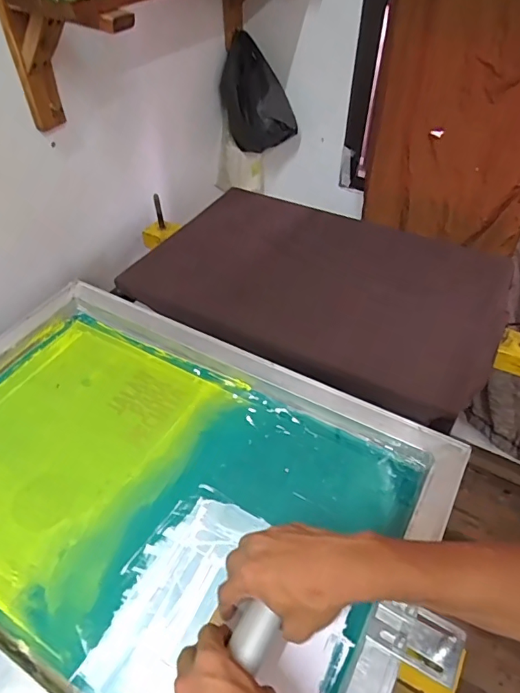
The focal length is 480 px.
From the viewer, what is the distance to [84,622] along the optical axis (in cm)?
47.8

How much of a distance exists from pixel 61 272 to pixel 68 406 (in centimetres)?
39.9

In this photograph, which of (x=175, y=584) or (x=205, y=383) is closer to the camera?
(x=175, y=584)

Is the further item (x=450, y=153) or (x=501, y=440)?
(x=501, y=440)

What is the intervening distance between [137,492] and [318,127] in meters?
0.960

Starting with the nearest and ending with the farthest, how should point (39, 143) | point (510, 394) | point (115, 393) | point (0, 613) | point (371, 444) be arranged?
point (0, 613), point (371, 444), point (115, 393), point (39, 143), point (510, 394)

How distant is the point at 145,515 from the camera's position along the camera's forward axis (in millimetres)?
554

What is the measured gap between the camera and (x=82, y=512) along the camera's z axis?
1.832 ft

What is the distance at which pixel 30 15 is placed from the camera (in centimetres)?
64.9

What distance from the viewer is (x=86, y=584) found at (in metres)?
0.502

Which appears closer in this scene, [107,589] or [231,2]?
[107,589]

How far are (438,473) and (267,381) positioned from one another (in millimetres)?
243

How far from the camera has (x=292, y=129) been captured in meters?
1.133

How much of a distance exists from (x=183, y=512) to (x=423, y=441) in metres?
0.302

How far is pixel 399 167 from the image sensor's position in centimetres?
113.2

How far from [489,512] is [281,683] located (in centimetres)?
121.8

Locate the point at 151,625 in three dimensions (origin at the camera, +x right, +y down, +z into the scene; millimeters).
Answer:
(-108, 278, 476)

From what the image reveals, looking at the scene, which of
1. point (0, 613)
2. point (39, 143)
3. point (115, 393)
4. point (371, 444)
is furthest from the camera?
point (39, 143)

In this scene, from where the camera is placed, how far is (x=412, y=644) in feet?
1.437

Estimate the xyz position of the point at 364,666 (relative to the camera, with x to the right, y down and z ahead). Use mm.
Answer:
(93, 286, 427)

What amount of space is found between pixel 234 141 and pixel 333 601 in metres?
1.116

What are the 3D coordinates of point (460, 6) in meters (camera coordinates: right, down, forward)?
(0.352, -0.598, 0.841)

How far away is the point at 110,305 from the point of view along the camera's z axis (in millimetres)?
769
